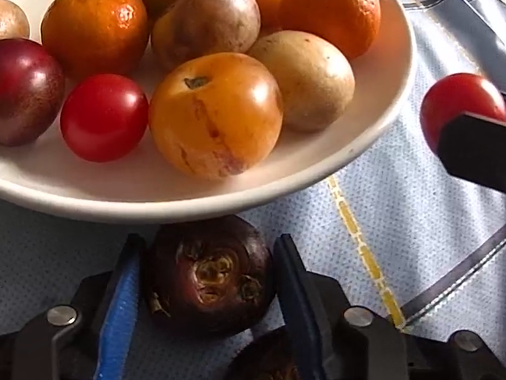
Operator: Swiping on a touchscreen showing this image from the dark fruit at (11, 85) straight over to the tomato at (107, 113), would the swipe go left or right?
Robot: right
Operator: If this image had been mistakenly mirrored left-to-right, on which side of the dark fruit at (11, 85) would the tomato at (107, 113) appear, left or right?
Robot: left
